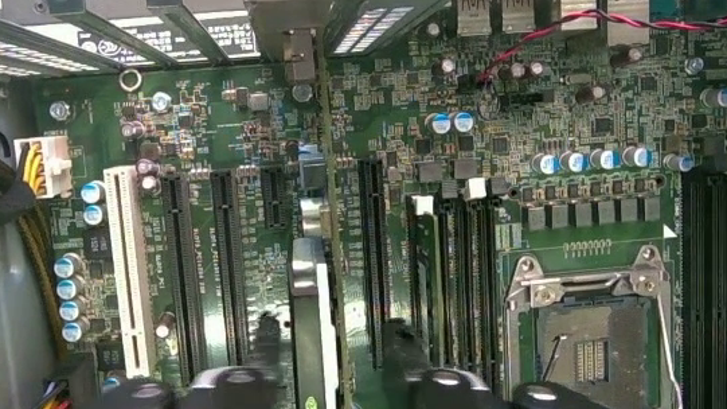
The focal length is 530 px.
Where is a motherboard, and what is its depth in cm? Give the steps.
Location: (501, 213)
Edges: (58, 287), (681, 215)
Size in pixels = √((681 − 58)² + (287 − 215)²) = 627 px
Physical size ≈ 27.3 cm
Depth = focal length × physical size / size in pixels = 530 × 27.3 / 627 = 23.1 cm
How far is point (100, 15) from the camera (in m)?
0.122
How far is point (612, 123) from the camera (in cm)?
22.9
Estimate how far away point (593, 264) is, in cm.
23.4
